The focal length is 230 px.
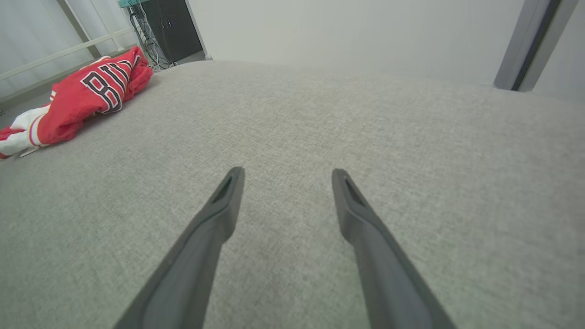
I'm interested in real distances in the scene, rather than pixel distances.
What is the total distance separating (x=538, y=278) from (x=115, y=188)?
0.249 meters

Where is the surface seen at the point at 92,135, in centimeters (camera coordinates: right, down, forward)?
(-22.2, -3.0, 24.4)

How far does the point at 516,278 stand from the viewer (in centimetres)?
8.6

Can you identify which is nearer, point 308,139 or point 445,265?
point 445,265

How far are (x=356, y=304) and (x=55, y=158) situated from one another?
30.2 centimetres

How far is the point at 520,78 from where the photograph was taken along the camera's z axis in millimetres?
403

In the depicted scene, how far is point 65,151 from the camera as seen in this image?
0.228 meters

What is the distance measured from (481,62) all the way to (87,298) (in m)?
0.626

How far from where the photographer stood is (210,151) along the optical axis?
0.183m

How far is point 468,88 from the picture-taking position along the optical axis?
0.213m

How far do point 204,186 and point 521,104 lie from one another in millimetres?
265

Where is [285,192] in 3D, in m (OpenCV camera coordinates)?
(-0.004, 0.019, 0.139)

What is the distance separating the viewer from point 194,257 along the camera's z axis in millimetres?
64

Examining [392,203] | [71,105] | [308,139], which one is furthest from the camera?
[71,105]

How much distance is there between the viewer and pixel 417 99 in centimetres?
20.7

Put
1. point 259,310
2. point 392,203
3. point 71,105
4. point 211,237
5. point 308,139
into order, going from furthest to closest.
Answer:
1. point 71,105
2. point 308,139
3. point 392,203
4. point 259,310
5. point 211,237

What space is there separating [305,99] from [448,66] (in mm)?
409

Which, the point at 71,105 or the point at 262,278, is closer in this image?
the point at 262,278

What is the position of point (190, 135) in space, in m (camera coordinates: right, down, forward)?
(-0.093, -0.024, 0.207)

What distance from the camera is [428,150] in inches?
5.92

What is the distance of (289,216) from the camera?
4.90 inches

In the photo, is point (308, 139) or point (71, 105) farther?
point (71, 105)

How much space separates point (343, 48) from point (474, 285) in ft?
1.980
